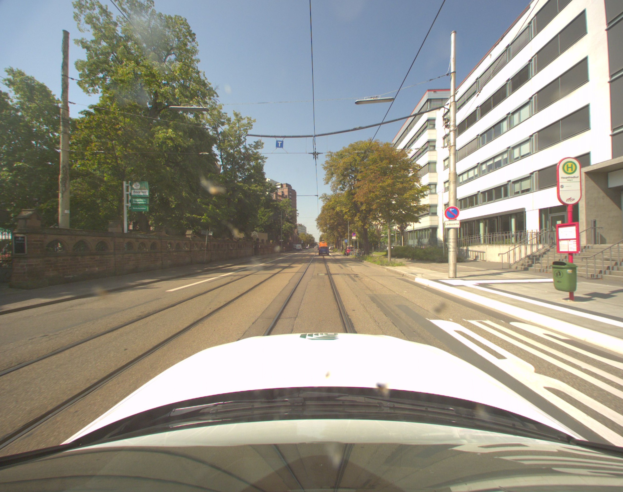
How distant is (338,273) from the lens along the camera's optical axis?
12844mm

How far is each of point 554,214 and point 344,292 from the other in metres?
19.8

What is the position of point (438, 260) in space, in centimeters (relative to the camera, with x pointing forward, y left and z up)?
(1881, -989, -129)

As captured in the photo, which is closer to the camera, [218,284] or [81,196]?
[218,284]

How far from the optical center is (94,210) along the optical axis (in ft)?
45.0

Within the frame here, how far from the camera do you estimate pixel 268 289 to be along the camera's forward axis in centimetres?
842

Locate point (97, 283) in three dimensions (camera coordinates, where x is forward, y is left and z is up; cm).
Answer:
(996, 934, -166)

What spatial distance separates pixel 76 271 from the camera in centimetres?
1007

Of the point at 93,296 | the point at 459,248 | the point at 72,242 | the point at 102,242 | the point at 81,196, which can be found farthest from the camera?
the point at 459,248

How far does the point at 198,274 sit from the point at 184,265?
3828 mm

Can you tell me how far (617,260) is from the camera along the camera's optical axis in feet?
30.6

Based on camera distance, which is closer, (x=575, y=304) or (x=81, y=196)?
(x=575, y=304)

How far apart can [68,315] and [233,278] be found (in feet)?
21.4

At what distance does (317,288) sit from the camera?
28.1ft

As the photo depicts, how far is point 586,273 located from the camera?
947 cm

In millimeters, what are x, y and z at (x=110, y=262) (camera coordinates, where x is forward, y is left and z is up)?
(11760, 10351, -905)

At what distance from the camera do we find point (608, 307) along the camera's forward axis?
5.17 meters

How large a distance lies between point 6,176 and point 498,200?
160ft

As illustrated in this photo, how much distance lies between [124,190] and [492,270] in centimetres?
2119

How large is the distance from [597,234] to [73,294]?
2458 cm

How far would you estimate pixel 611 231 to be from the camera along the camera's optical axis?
42.5ft

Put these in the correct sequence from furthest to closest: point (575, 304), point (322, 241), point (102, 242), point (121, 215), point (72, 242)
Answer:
point (322, 241) → point (121, 215) → point (102, 242) → point (72, 242) → point (575, 304)

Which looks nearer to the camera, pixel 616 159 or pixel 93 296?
pixel 93 296
